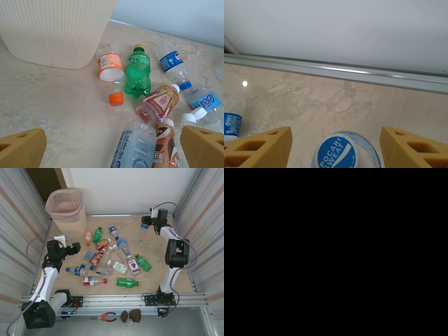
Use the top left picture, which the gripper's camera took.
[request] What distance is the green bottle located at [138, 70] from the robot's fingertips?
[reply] 252 mm
